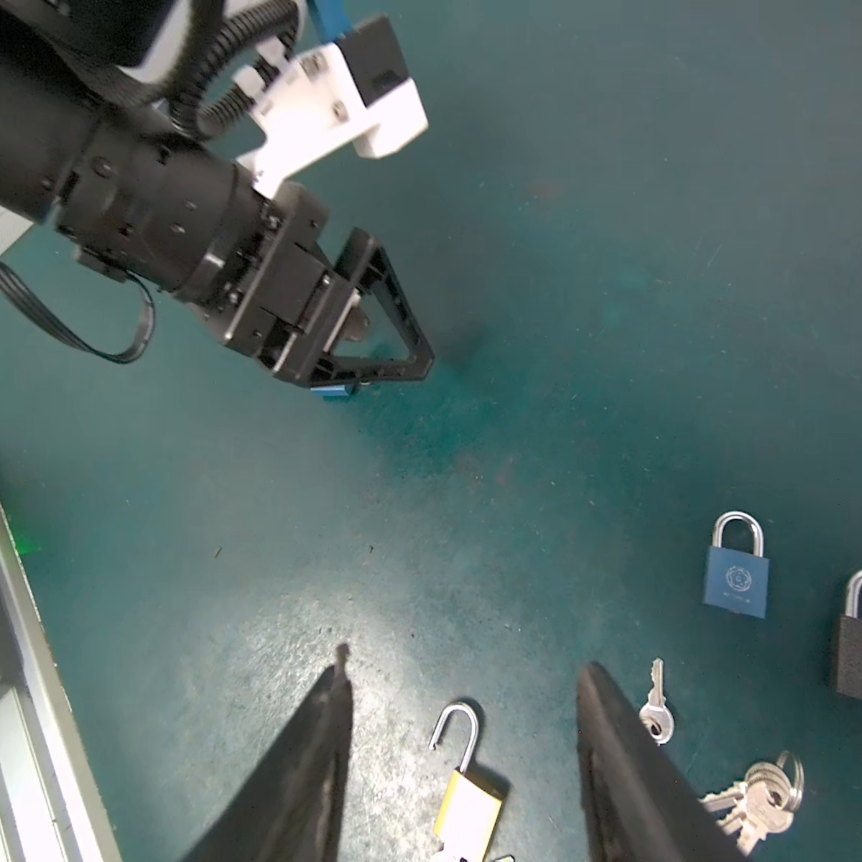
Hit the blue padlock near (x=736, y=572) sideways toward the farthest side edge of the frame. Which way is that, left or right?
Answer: Left
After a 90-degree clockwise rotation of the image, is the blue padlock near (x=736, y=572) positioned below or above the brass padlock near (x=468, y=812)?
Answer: Below
